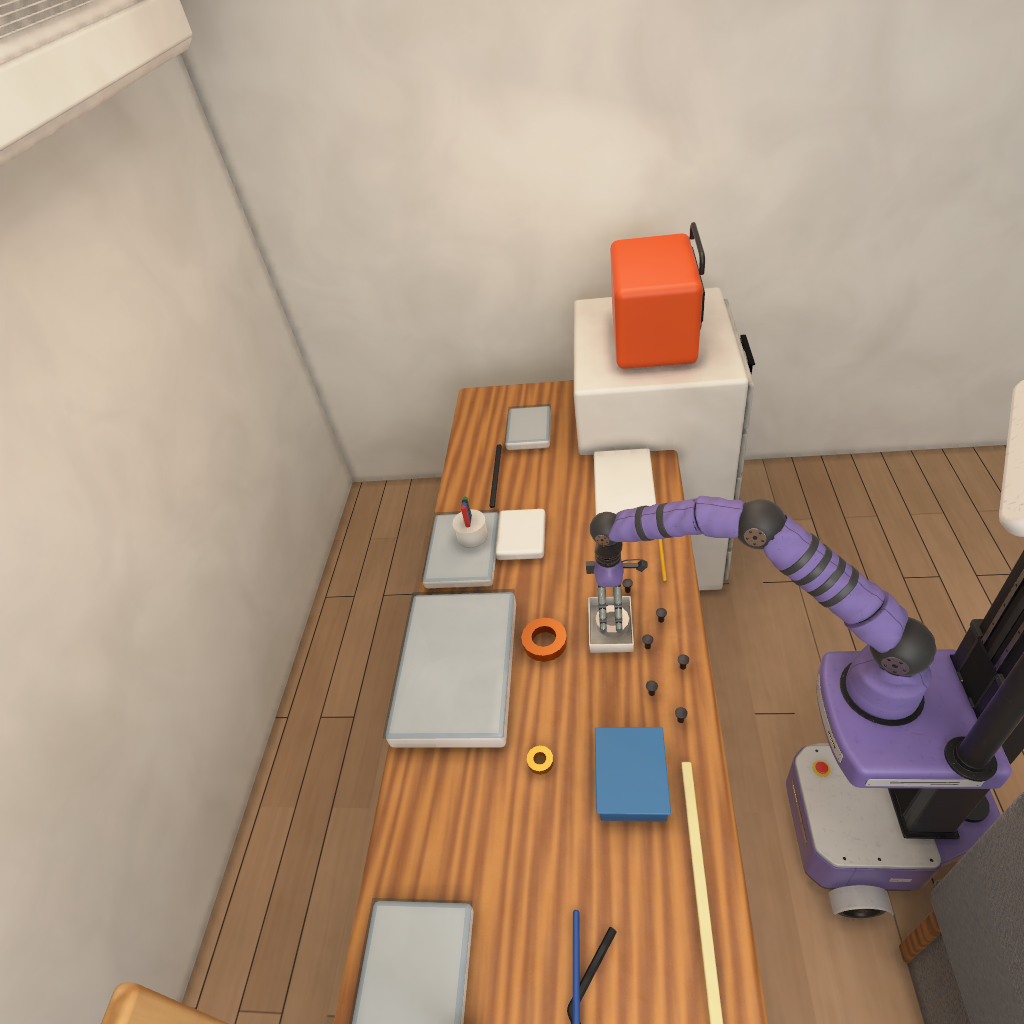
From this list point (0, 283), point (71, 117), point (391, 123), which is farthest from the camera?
point (391, 123)

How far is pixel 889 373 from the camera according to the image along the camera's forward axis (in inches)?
113.20

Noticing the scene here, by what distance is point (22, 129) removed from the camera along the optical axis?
118.1 centimetres

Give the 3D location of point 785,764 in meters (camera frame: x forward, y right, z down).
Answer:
(2.234, 0.881, 0.813)

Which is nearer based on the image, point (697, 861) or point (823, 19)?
point (697, 861)

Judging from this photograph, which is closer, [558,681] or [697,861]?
[697,861]

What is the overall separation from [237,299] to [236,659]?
1.271 meters

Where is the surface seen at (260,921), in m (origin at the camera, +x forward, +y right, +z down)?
(2.113, -0.766, 1.247)

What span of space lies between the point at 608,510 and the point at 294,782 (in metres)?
1.454

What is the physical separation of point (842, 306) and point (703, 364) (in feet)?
3.097

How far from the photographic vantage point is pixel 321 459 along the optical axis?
10.331 feet

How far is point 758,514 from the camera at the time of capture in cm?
132.2

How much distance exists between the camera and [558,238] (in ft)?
8.395

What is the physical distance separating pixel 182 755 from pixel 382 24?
228.4 cm

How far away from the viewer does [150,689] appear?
1921mm

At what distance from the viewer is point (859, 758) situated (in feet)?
4.578

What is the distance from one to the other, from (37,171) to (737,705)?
2.512 meters

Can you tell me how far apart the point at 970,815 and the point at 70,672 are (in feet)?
7.520

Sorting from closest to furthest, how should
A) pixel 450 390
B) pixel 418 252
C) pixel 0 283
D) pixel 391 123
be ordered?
pixel 0 283
pixel 391 123
pixel 418 252
pixel 450 390

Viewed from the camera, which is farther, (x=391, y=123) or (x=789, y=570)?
(x=391, y=123)

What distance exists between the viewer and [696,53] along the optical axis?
2.123 meters

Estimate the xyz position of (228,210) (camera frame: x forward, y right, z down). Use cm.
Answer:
(245.5, -100.3, -106.7)

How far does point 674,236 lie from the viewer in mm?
2168
